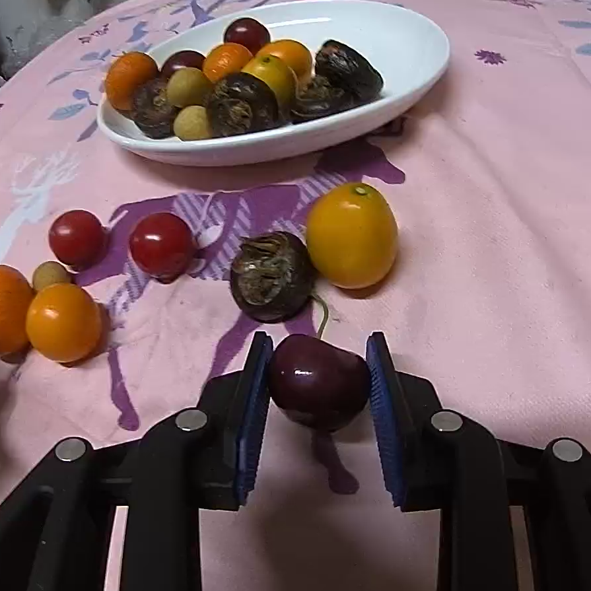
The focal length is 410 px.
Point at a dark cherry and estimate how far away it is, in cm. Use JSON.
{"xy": [317, 385], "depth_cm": 10.3}
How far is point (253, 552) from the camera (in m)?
0.099
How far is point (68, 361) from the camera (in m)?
0.145
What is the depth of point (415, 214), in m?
0.183
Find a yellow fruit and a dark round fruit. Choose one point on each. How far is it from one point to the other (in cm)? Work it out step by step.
Yellow fruit: at (351, 235), depth ≈ 14.2 cm
Dark round fruit: at (272, 277), depth ≈ 15.3 cm
Difference in the image plane ≈ 3.3 cm
Depth difference = 15.3 - 14.2 = 1.1 cm
Distance = √(difference in the image plane² + depth difference²) = √(3.3² + 1.1²) = 3.5 cm
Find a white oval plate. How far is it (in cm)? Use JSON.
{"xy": [417, 56], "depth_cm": 26.7}
